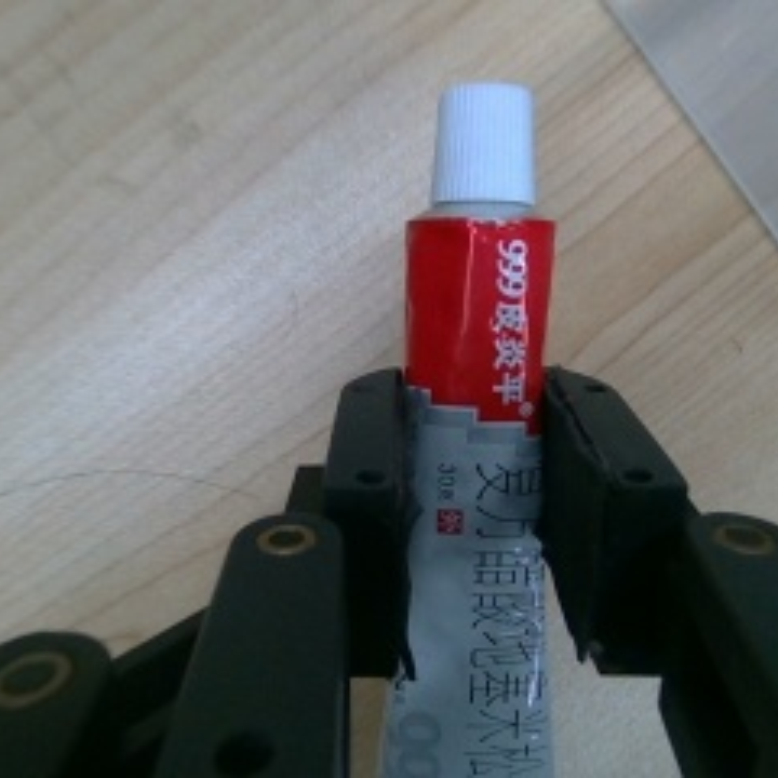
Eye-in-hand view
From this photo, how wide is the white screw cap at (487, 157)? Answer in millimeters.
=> About 12 millimeters, judging by the image.
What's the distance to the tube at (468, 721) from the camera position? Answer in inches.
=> About 3.7 inches.
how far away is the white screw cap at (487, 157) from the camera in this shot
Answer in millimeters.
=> Somewhere near 91 millimeters.
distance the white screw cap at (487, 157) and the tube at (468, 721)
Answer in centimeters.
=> My estimate is 7.5 centimeters.
